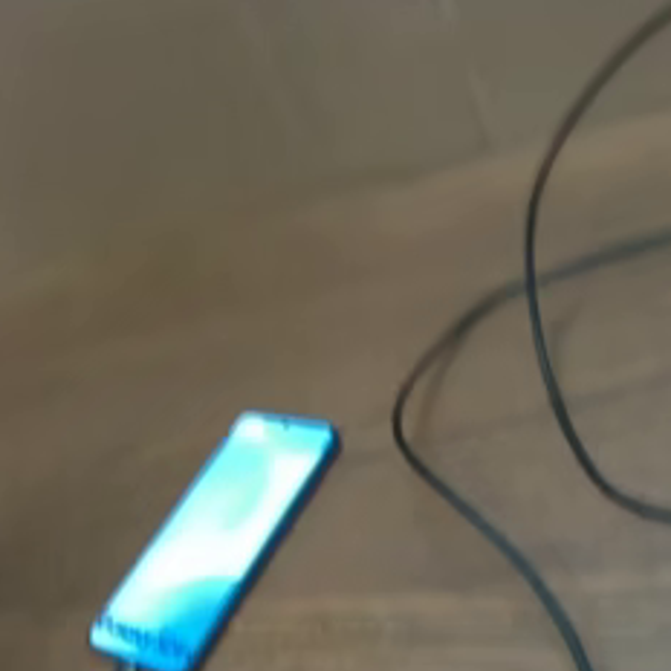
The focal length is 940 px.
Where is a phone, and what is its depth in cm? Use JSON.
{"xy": [166, 614], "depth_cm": 46.9}
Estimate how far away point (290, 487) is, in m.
0.499
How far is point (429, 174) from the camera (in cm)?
69.5
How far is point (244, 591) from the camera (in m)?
0.468
